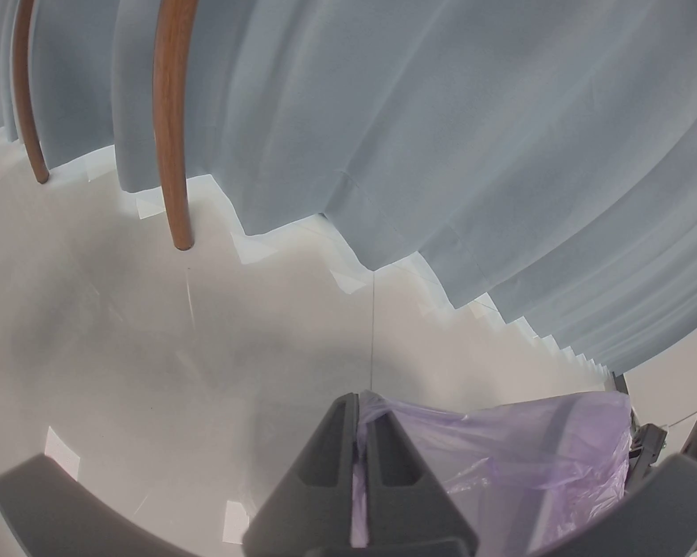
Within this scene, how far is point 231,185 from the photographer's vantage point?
28.7 cm

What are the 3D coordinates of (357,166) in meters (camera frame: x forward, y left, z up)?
(0.302, -0.012, 0.156)

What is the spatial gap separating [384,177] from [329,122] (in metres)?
0.10

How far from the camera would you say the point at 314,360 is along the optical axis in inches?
11.36

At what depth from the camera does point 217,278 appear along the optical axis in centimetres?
28.5

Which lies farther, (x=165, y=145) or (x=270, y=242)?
(x=270, y=242)

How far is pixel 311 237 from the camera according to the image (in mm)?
401

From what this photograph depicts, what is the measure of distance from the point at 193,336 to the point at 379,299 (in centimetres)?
29.2

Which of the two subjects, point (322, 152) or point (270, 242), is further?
point (270, 242)

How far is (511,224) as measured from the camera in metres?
0.29

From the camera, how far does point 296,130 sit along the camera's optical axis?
21.1cm

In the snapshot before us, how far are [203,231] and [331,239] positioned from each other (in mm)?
218

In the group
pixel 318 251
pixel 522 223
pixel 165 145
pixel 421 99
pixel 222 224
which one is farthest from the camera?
pixel 318 251

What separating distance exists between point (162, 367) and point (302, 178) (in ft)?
0.91

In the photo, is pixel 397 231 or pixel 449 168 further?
pixel 397 231

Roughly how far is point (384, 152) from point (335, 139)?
2.54 inches

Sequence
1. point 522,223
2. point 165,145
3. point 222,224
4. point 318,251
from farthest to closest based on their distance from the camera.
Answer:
point 318,251
point 222,224
point 522,223
point 165,145

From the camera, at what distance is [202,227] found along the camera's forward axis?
0.31 m

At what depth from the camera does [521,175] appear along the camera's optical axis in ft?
0.85

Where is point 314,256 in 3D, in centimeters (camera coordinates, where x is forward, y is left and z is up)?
(38.3, 5.7, 3.7)

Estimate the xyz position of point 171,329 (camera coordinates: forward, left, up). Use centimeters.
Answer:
(22.5, 20.5, -6.0)

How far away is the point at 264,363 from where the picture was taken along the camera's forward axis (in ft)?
0.85

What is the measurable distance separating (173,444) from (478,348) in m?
0.57
